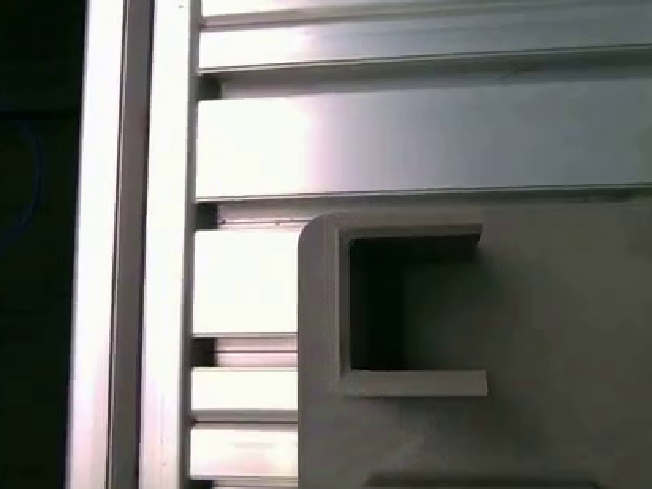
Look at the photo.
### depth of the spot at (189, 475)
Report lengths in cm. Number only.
17.3

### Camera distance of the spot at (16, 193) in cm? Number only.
110.9

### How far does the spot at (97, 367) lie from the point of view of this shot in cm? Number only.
18.0

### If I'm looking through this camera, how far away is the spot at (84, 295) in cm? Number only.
18.4

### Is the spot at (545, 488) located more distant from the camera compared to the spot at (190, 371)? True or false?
false

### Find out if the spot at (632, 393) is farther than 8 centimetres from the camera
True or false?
true

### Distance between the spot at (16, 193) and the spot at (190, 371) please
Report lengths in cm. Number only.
106.1

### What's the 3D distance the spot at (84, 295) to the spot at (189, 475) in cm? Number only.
6.0

